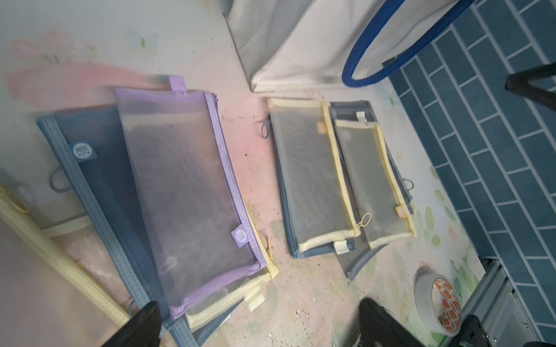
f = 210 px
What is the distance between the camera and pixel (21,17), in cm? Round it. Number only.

23

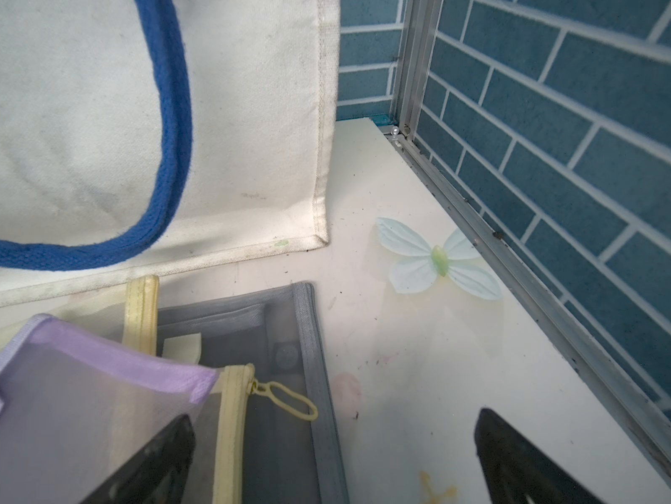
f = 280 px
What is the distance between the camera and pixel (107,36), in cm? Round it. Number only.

11

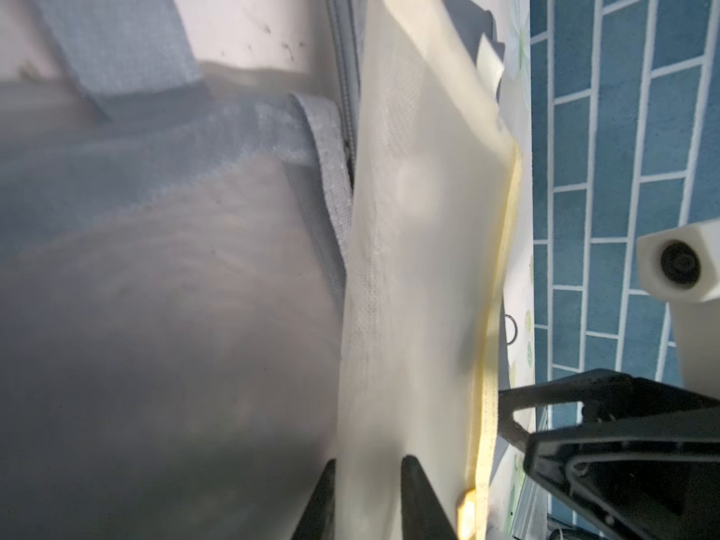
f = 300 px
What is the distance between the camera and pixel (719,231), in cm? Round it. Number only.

11

